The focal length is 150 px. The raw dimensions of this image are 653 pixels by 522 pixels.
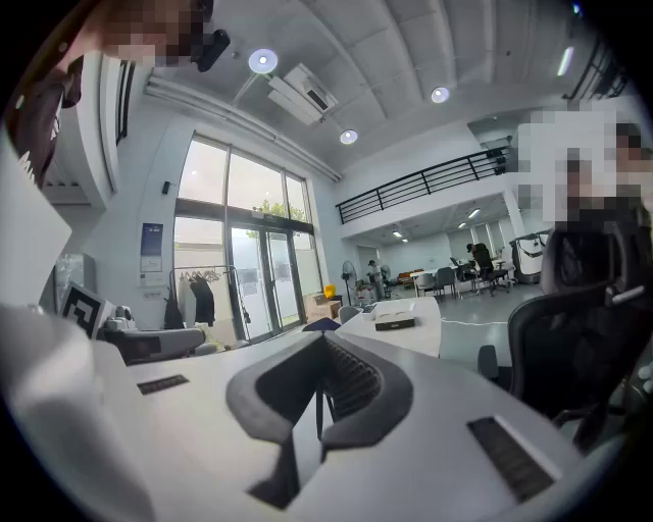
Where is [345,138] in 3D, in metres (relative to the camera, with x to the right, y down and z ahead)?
(0.499, -3.499, 3.786)

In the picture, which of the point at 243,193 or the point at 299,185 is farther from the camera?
the point at 299,185

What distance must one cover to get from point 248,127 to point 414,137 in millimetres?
4797

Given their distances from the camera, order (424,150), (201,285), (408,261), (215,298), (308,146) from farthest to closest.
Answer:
(408,261) > (308,146) > (424,150) > (215,298) > (201,285)

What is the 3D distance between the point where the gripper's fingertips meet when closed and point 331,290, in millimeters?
4067

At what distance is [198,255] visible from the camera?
213.4cm

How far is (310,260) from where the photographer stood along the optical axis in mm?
4350

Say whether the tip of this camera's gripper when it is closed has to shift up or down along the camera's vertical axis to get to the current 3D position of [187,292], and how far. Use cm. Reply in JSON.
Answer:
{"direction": "down", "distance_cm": 33.9}

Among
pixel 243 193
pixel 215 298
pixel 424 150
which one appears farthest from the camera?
pixel 424 150

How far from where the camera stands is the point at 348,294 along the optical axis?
394.0 centimetres

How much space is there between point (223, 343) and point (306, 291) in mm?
2267

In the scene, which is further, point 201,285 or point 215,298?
point 215,298

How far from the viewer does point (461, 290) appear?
340.5 centimetres

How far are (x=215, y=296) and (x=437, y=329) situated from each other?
2921 mm

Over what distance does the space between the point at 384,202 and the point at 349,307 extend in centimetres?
407.5

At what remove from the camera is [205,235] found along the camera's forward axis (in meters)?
2.28

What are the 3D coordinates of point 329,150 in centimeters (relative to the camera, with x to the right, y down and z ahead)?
(3.4, -408.7, 511.0)

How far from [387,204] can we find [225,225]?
14.486ft

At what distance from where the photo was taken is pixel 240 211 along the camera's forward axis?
2.78 meters

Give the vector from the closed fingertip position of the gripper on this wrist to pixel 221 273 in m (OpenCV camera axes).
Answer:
(-1.729, 0.194, 2.118)

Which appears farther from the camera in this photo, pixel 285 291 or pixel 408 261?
pixel 408 261

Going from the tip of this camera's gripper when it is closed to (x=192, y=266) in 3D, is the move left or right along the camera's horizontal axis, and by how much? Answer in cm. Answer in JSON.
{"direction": "left", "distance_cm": 207.3}

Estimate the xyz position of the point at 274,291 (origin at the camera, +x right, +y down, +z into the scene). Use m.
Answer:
(-1.131, 0.691, 3.144)

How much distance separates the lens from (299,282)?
372.8 centimetres

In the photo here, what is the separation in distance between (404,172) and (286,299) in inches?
193.66

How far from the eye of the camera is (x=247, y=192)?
3.10 metres

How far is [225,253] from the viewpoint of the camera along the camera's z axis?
247.7 centimetres
